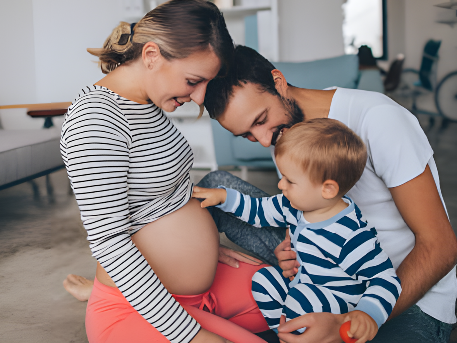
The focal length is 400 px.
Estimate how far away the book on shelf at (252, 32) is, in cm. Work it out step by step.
Opposite edges: (251, 14), (253, 48)
Physical size ≈ 27.4 cm
Size in pixels = √((253 - 251)² + (48 - 14)²) = 34 px
Depth = focal length × physical size / size in pixels = 400 × 27.4 / 34 = 322.4 cm
